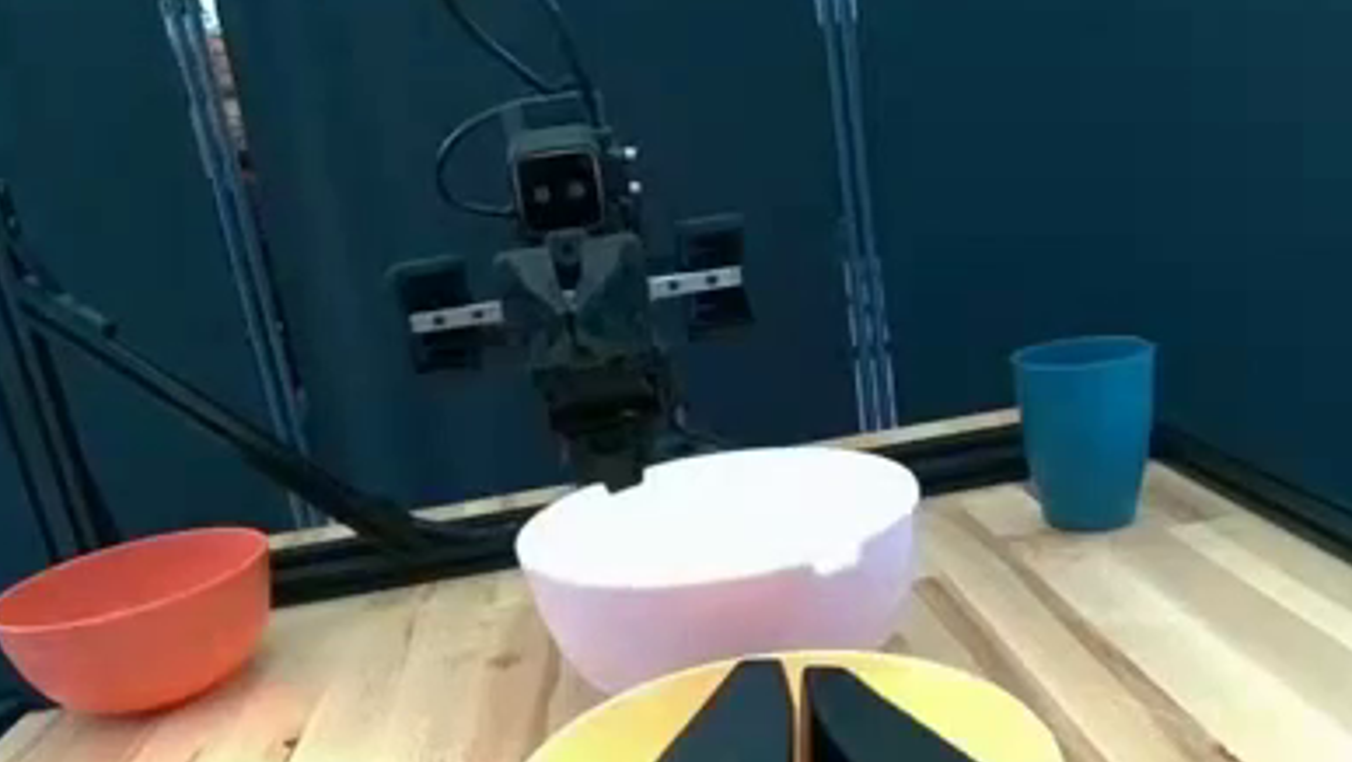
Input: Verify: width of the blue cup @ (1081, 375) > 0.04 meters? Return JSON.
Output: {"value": true}
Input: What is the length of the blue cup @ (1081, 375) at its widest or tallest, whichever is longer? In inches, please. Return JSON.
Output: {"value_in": 4.5}
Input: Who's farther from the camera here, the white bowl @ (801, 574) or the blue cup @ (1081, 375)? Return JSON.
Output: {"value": "blue cup"}
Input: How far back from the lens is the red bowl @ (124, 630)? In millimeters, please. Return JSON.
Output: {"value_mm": 579}
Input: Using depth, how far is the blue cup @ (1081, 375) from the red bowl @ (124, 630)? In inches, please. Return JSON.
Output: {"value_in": 20.7}
